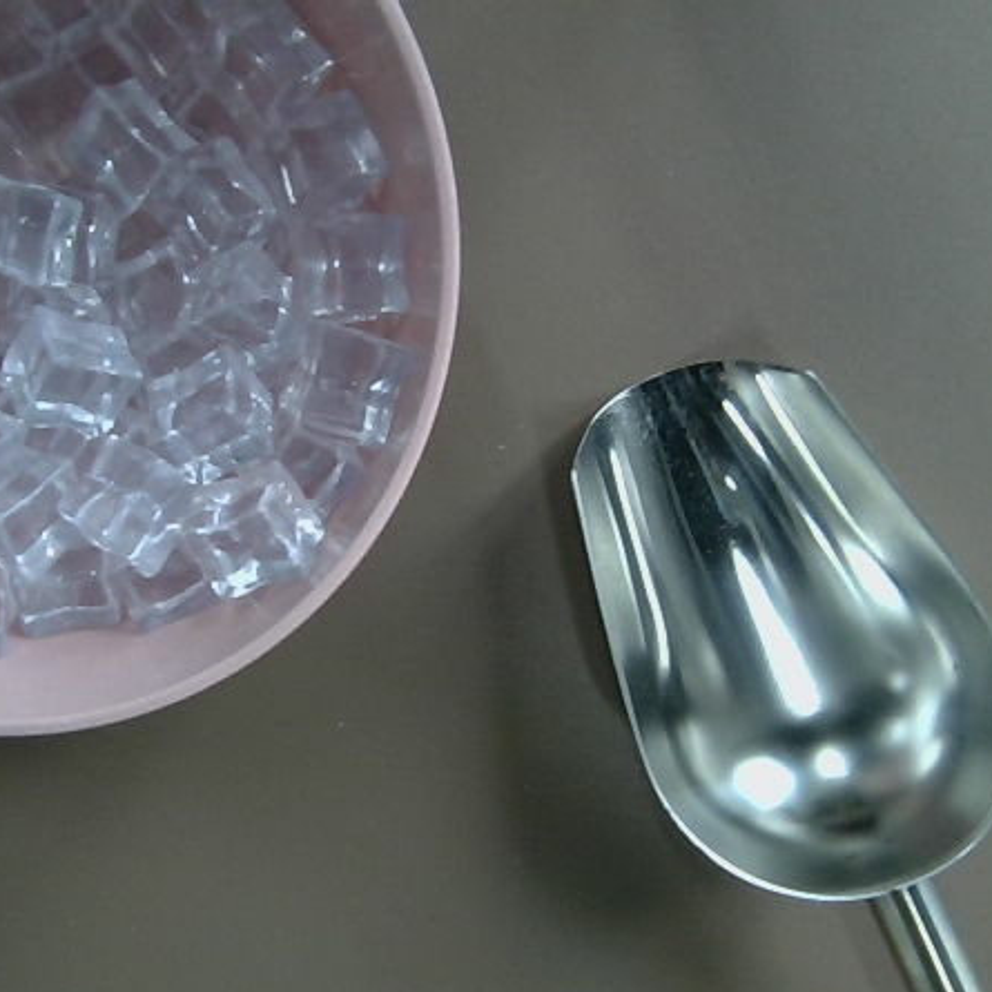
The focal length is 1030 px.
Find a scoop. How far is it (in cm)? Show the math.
Location: (814, 667)
Edge pixels: (722, 365), (905, 973)
Apparent span = √((905 - 722)² + (973 - 365)²) = 635 px
True span ≈ 17.5 cm
Distance = focal length · true span / apparent span = 1030 · 17.5 / 635 = 28.4 cm
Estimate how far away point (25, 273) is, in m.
0.256
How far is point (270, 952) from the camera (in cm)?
33.7
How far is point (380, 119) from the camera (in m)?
0.217
